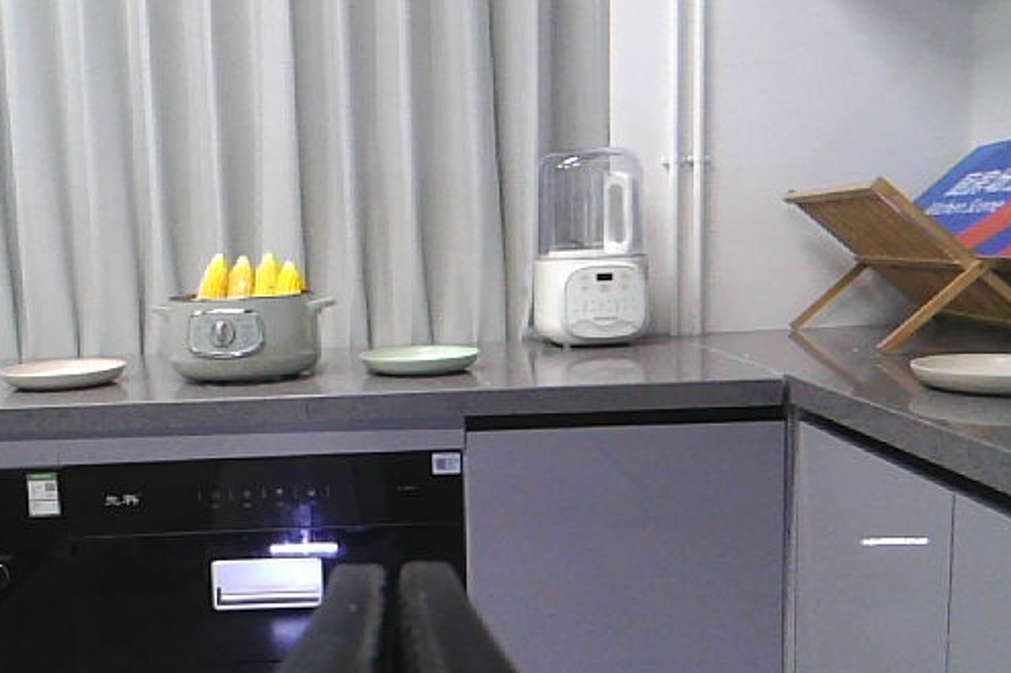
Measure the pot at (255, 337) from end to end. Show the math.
True size ≈ 23.7 cm
Edge pixels: (167, 339), (318, 336)
Size in pixels = √((318 − 167)² + (339 − 336)²) = 151 px
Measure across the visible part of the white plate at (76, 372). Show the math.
True size ≈ 17.6 cm
Edge pixels: (5, 378), (121, 369)
Size in pixels = √((121 − 5)² + (378 − 369)²) = 116 px
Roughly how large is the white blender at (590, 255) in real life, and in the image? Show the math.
True size ≈ 34.4 cm
Edge pixels: (590, 150), (590, 342)
Size in pixels = 342 − 150 = 192 px
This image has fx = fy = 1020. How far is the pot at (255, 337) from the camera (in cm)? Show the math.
Distance = focal length × true size / size in pixels = 1020 × 23.7 / 151 = 160.1 cm
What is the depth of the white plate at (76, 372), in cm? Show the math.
Distance = focal length × true size / size in pixels = 1020 × 17.6 / 116 = 154.8 cm
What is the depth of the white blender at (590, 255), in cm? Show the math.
Distance = focal length × true size / size in pixels = 1020 × 34.4 / 192 = 182.8 cm
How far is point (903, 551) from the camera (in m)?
1.112
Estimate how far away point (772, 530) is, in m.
1.418
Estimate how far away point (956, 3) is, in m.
1.840
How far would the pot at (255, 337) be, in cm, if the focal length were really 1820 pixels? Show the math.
Distance = focal length × true size / size in pixels = 1820 × 23.7 / 151 = 285.7 cm
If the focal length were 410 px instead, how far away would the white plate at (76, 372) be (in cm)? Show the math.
Distance = focal length × true size / size in pixels = 410 × 17.6 / 116 = 62.2 cm
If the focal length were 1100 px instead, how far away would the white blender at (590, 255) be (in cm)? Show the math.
Distance = focal length × true size / size in pixels = 1100 × 34.4 / 192 = 197.1 cm
